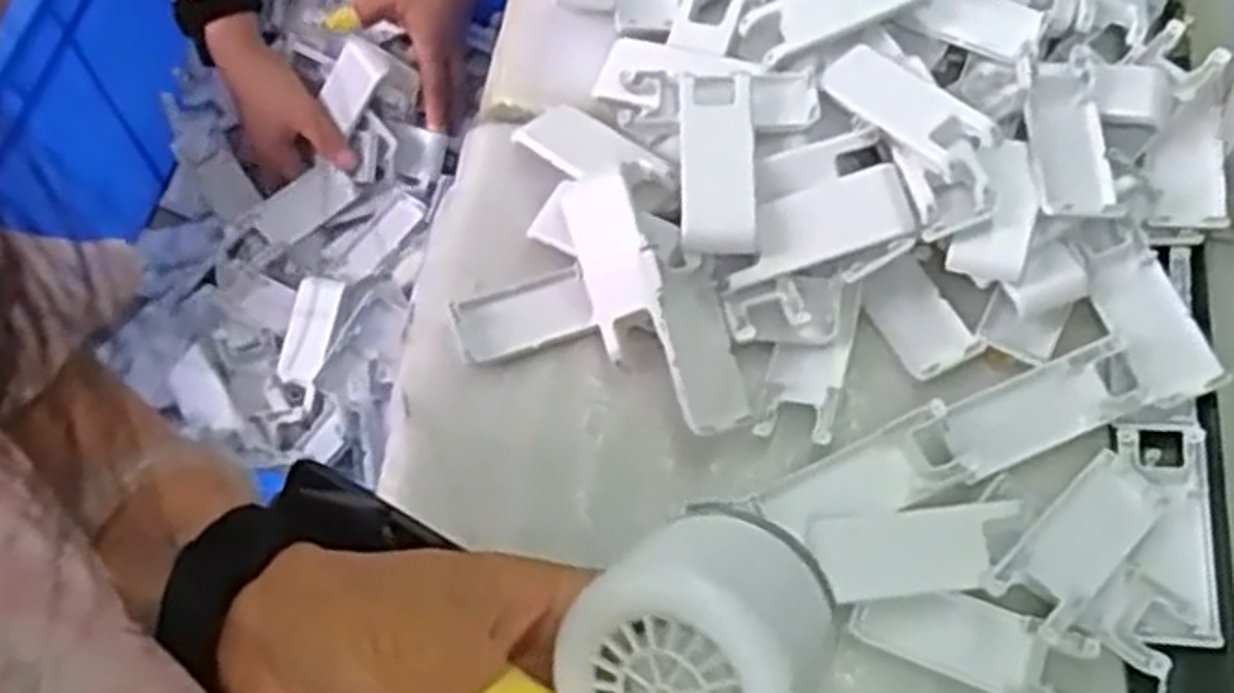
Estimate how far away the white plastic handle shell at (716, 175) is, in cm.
57.6
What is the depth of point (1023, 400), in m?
0.54
